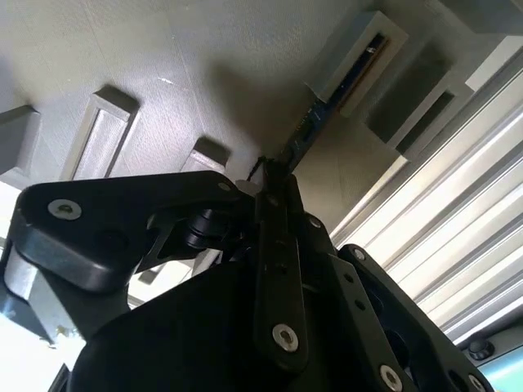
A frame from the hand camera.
The distance between the camera and the grey holder tray at (x=164, y=66) comes out to 137 mm.
The surface at (x=427, y=341) appears at a camera distance of 84 mm.
Taking depth into account, the grey holder tray at (x=164, y=66) and the surface at (x=105, y=345) are 116 mm apart.
In this image, the depth of the surface at (x=105, y=345) is roughly 54 mm.
